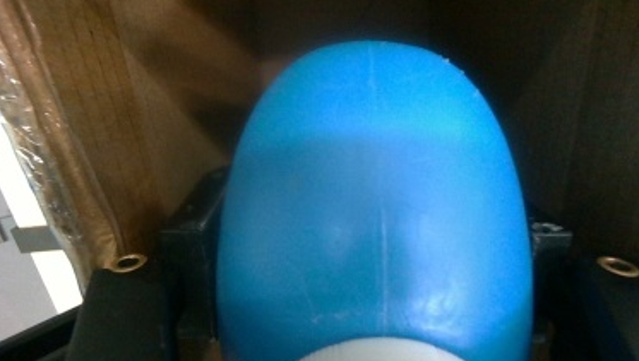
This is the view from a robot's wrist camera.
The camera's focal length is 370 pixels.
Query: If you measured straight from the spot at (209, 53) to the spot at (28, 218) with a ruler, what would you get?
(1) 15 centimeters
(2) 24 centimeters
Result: (2)
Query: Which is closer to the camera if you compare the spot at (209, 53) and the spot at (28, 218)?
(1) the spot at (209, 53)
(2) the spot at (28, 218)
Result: (1)
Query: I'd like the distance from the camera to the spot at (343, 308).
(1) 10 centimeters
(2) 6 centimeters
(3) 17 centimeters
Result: (2)
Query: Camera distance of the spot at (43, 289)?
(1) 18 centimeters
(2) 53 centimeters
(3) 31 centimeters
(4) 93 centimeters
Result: (3)
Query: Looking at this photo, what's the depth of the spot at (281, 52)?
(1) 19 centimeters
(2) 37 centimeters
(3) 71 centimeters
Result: (1)
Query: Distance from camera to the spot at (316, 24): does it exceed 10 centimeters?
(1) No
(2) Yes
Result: (2)
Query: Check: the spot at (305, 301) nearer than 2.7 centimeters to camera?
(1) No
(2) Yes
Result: (1)
